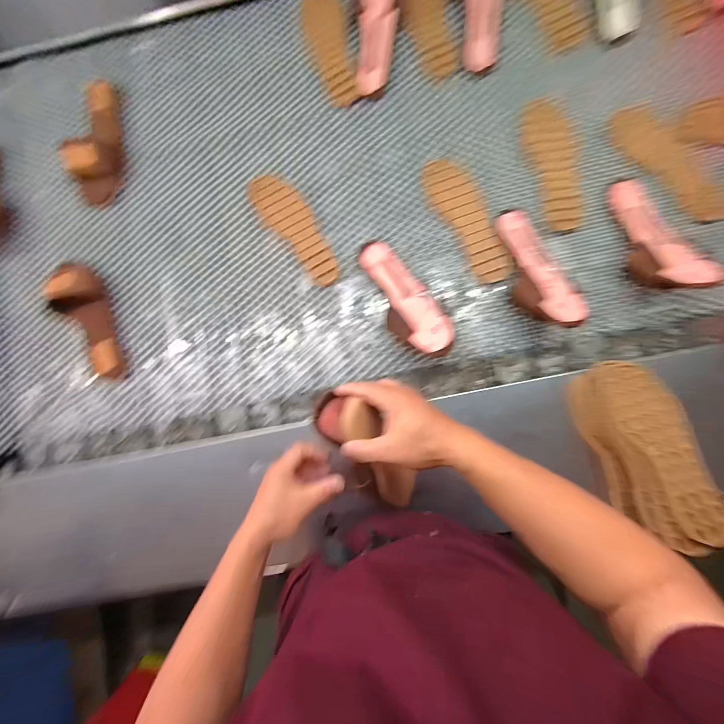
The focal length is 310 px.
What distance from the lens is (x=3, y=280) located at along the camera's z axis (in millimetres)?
640

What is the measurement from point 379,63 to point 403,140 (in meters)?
0.147

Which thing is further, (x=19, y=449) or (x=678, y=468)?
(x=19, y=449)

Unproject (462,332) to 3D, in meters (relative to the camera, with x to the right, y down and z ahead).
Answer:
(0.186, -0.054, 0.565)

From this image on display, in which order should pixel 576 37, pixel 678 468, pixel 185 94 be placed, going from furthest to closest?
pixel 185 94 > pixel 576 37 > pixel 678 468

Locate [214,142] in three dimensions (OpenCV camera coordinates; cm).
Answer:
(-31.2, -46.4, 64.9)

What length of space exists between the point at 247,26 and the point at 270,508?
0.921 m

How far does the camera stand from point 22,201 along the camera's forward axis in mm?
652

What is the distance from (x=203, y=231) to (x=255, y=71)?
356 millimetres

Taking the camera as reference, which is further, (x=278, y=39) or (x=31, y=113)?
(x=31, y=113)

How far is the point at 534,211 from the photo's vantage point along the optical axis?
57.3 centimetres

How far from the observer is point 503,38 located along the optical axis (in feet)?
1.923

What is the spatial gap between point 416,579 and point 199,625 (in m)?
0.234

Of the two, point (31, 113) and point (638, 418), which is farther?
point (31, 113)

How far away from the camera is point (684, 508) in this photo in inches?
16.93

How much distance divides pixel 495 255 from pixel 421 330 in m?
0.213

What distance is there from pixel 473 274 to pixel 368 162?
296 millimetres

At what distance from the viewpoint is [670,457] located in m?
0.448

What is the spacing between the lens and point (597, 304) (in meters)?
0.557

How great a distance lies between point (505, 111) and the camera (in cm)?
58.6

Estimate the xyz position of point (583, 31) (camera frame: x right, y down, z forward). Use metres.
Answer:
(0.414, -0.619, 0.573)

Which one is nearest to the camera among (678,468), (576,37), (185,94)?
(678,468)

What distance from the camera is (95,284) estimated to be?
0.631 meters
